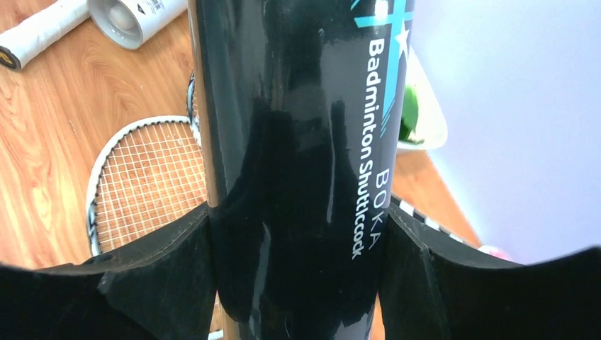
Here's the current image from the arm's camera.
Question: If you're looking at the white racquet handle in the image and want to look at the tube next, which way do you shift your gaze, left or right?
Answer: right

Question: If the arms must not cross, with one working from the image's left and the other from its right, which object goes to the left arm, the white racquet handle or the tube?
Answer: the white racquet handle

